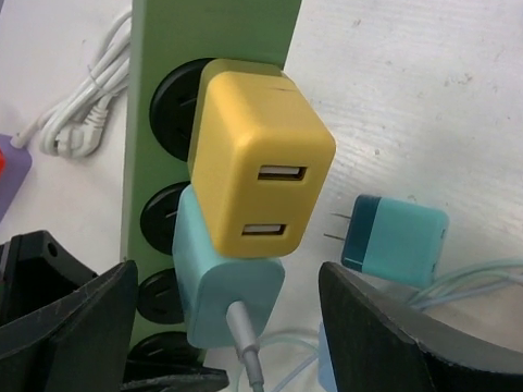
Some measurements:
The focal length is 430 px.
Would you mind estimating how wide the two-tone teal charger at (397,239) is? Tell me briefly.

4.6 cm

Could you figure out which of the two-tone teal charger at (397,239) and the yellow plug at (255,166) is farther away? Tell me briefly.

The two-tone teal charger, I'd say.

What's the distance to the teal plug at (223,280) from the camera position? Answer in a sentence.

The depth is 12.4 cm.

